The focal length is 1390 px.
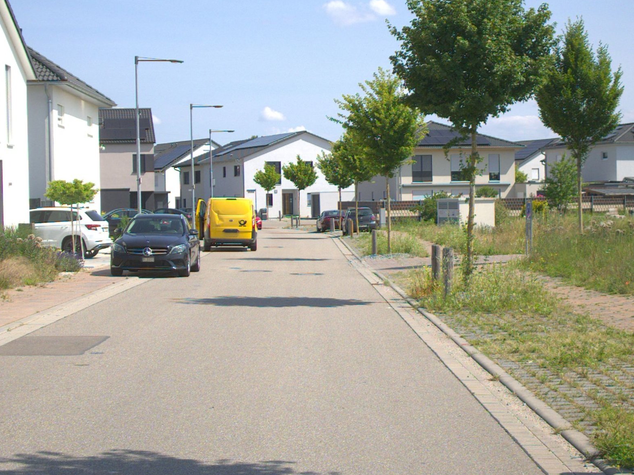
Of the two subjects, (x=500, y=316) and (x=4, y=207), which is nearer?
(x=500, y=316)

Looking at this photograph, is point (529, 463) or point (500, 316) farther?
point (500, 316)

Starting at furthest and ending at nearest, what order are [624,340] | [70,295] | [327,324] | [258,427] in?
[70,295] > [327,324] > [624,340] > [258,427]

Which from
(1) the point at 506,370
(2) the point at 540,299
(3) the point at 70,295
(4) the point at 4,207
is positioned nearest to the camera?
(1) the point at 506,370

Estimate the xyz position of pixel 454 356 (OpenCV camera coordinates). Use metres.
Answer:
(1.45, 1.25, 14.66)

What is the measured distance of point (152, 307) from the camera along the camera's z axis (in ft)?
70.4

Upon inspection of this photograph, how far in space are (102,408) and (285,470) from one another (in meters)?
2.93

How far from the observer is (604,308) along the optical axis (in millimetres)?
19489

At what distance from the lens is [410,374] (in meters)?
13.0

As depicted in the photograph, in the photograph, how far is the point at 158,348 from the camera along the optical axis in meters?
15.3

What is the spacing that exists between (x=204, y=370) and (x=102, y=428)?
3656mm

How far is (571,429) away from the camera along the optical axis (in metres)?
9.61

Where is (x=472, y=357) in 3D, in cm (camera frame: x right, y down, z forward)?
(163, 125, 1463)

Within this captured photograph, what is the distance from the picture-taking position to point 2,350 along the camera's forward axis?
15103mm

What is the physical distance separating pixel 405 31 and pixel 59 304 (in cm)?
710

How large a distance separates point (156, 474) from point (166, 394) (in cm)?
339

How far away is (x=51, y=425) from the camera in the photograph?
9.85m

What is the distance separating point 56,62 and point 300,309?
29.4 metres

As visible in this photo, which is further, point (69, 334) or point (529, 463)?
point (69, 334)

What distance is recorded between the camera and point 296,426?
9.87 m

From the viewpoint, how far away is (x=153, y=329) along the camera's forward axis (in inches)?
694

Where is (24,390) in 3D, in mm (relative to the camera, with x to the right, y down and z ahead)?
(-2484, 1286, 11761)

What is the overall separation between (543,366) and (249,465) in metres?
5.57
